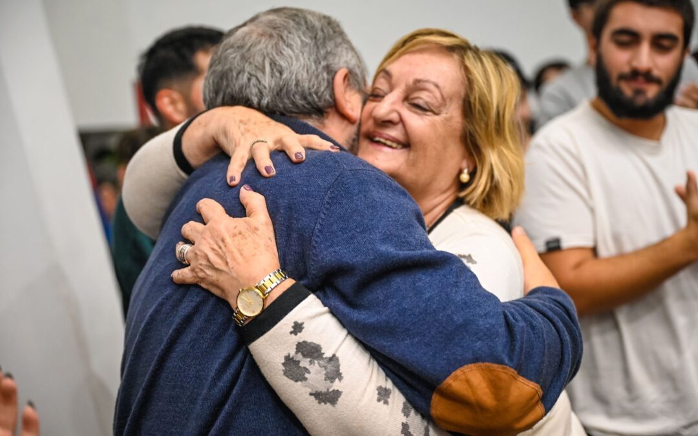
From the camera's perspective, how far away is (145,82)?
8.36ft

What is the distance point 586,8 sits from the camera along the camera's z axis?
3420mm

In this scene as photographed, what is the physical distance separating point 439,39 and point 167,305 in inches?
39.3

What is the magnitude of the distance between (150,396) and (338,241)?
1.58ft

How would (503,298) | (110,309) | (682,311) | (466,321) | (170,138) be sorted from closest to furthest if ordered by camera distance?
(466,321)
(503,298)
(170,138)
(682,311)
(110,309)

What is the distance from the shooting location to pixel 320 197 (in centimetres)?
112

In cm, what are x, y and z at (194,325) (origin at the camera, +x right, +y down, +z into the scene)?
(-28, 20, 118)

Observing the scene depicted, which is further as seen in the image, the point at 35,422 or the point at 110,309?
the point at 110,309

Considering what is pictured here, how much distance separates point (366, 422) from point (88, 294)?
1513mm

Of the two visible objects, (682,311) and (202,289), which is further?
(682,311)

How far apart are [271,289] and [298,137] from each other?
33cm

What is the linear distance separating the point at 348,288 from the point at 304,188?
0.65 ft

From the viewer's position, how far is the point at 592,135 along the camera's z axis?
200 centimetres

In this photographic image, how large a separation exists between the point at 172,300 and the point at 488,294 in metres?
0.59

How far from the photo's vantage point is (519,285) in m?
1.40

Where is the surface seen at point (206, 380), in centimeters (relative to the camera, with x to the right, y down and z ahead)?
(-25, 29, 114)

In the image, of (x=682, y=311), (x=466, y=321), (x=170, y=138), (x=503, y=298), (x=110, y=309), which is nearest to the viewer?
(x=466, y=321)

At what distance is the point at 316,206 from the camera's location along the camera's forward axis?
1.12 meters

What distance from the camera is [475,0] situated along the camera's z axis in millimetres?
5332

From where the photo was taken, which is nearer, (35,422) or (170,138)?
(35,422)

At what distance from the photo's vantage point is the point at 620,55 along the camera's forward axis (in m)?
2.08

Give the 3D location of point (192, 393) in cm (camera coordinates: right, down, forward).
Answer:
(-28, 32, 115)

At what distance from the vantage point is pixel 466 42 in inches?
67.4
